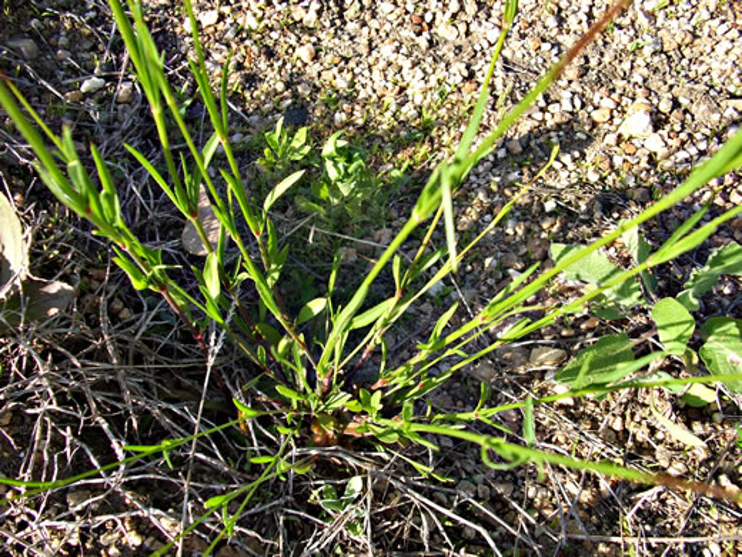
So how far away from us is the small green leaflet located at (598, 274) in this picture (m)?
0.368
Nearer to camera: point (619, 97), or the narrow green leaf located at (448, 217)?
narrow green leaf located at (448, 217)
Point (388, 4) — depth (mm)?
470
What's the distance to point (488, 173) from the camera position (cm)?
43.1
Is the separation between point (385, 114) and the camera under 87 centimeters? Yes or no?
Yes.
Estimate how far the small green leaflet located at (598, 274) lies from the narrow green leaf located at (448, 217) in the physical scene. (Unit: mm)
147
